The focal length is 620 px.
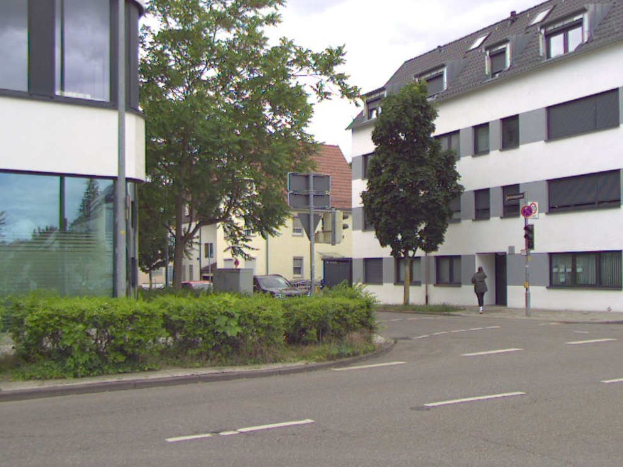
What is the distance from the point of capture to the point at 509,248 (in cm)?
2622

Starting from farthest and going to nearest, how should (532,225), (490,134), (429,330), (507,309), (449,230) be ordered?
1. (449,230)
2. (490,134)
3. (532,225)
4. (507,309)
5. (429,330)

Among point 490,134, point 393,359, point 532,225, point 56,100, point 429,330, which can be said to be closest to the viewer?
point 393,359

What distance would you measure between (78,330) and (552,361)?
285 inches

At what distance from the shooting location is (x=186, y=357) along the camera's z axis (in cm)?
982

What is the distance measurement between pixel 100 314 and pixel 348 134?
90.3 feet

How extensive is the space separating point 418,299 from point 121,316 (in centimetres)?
1941

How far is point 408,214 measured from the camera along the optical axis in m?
26.9

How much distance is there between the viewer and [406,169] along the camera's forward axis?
2611 centimetres

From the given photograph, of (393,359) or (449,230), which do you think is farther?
(449,230)

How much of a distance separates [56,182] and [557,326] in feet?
41.9

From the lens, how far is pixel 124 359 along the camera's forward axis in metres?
9.25

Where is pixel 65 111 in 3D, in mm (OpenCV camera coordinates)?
(-5010, -2387, 12304)

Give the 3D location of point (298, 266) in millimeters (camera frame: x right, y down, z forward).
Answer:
(-1022, 2321, 45256)

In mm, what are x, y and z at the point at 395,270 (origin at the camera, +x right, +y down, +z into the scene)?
(4303, 1858, 32340)

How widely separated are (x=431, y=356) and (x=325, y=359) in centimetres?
183

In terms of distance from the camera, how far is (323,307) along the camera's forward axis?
1148 centimetres

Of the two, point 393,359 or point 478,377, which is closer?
point 478,377

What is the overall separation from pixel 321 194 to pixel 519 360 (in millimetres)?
8779

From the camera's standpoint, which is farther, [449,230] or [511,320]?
[449,230]

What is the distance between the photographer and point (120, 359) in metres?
9.22

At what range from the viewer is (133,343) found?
9222 millimetres

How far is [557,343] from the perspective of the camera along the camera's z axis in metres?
12.3
